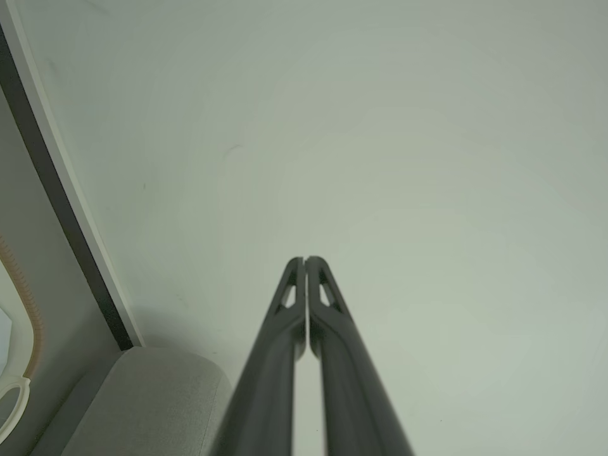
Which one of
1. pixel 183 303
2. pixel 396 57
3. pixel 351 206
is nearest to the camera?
pixel 396 57

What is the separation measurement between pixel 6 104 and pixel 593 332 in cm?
132.7

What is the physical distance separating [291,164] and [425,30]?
284 millimetres

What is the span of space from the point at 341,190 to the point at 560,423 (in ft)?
3.64

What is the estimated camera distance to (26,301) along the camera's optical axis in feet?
1.27

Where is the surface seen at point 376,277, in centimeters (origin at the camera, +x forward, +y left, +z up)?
(68.7, -16.1, -11.0)

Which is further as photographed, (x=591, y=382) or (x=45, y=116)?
(x=591, y=382)

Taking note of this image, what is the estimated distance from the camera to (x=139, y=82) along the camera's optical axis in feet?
1.62

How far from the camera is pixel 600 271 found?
0.66 metres

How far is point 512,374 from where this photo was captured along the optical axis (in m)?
0.84

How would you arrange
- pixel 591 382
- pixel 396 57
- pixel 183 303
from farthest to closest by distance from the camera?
pixel 591 382
pixel 183 303
pixel 396 57

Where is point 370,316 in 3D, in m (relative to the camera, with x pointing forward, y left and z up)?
(0.745, -0.161, -0.215)

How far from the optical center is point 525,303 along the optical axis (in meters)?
0.71

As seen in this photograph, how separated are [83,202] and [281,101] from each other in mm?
431

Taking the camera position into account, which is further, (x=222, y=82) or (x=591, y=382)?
(x=591, y=382)

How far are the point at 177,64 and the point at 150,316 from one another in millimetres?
580

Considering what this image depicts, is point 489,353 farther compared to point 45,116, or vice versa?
point 489,353

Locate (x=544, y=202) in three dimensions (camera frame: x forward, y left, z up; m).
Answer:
(0.585, -0.454, 0.049)

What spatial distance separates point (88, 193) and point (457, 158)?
27.10 inches

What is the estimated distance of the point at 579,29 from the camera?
0.45 metres

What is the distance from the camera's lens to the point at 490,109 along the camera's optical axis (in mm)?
509

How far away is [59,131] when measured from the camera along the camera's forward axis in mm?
531

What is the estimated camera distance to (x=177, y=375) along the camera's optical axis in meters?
0.62
